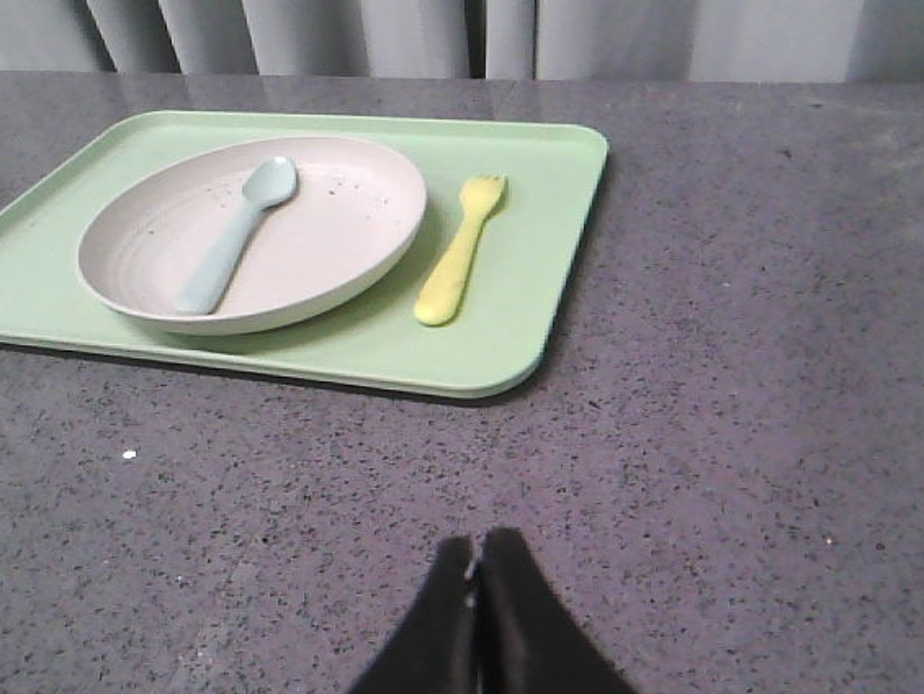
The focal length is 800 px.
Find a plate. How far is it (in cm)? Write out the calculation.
Location: (324, 246)
Endpoints: (82, 279), (425, 193)
Span in the image = sqrt((425 - 82)^2 + (279 - 193)^2) = 354 px
Real span: about 19.0 cm
Depth = focal length * real span / span in the image = 800 * 19.0 / 354 = 42.9 cm
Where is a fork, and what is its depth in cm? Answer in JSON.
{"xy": [440, 295], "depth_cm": 42.3}
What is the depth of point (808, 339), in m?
0.38
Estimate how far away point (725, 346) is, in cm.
38.5
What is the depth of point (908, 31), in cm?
57.6
